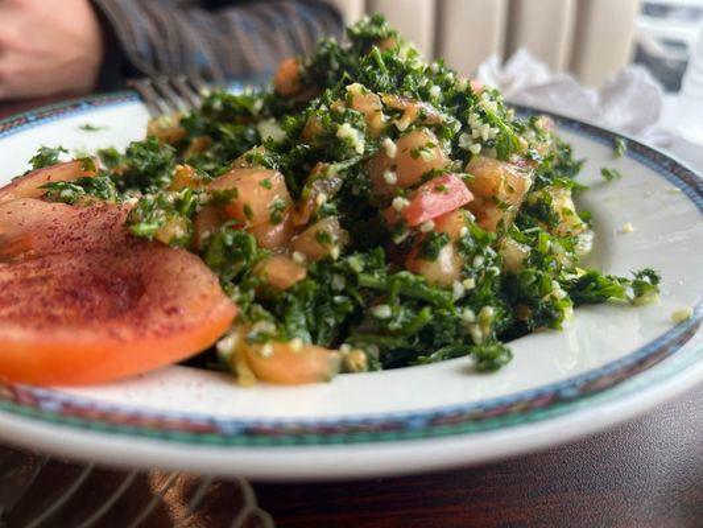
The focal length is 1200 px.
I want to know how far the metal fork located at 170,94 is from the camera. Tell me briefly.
43.3 centimetres or so.
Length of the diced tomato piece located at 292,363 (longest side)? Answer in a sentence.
It's about 2.1 centimetres long.
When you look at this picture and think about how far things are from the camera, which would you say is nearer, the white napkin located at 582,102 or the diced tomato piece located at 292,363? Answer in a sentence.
I'd say the diced tomato piece.
